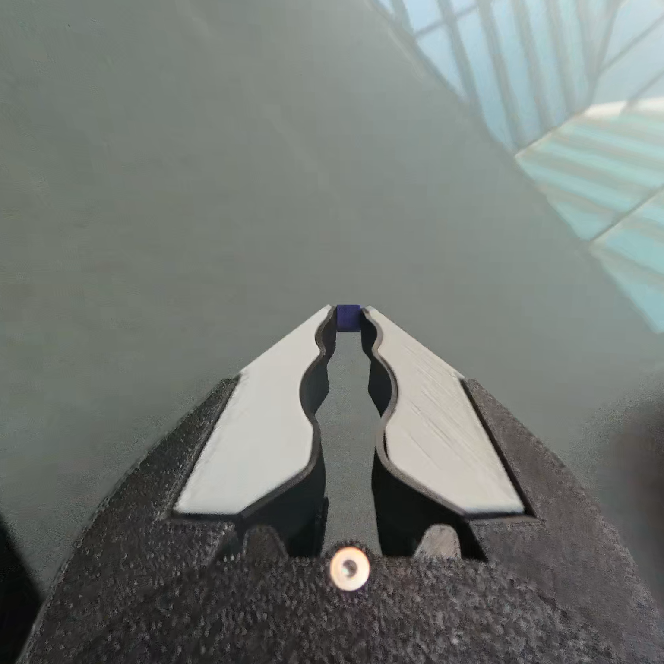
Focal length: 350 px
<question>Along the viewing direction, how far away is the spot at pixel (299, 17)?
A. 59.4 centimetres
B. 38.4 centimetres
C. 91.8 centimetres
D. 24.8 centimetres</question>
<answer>D</answer>
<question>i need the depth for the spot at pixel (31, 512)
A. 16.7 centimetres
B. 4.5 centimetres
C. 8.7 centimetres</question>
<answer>A</answer>
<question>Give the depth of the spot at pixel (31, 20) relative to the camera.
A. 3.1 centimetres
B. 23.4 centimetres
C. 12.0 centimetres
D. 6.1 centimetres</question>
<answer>B</answer>
